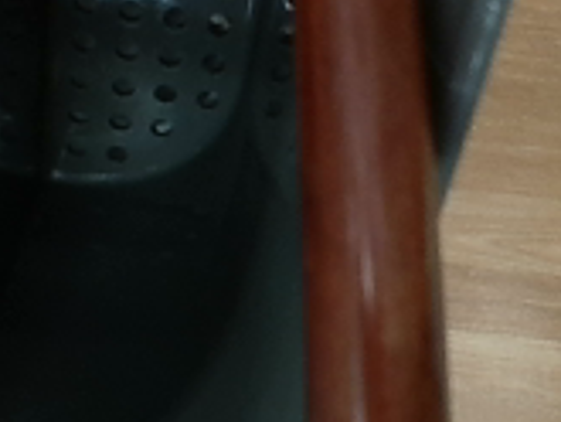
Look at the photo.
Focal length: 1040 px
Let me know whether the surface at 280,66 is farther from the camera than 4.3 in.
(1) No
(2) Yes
2
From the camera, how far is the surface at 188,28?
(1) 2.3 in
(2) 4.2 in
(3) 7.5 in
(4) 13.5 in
3
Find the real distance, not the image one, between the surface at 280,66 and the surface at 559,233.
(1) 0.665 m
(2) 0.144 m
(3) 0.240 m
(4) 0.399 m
2
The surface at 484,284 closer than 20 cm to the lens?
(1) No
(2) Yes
1
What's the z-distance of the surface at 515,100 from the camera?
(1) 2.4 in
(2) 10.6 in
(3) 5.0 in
2
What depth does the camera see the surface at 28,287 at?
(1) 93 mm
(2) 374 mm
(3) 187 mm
3
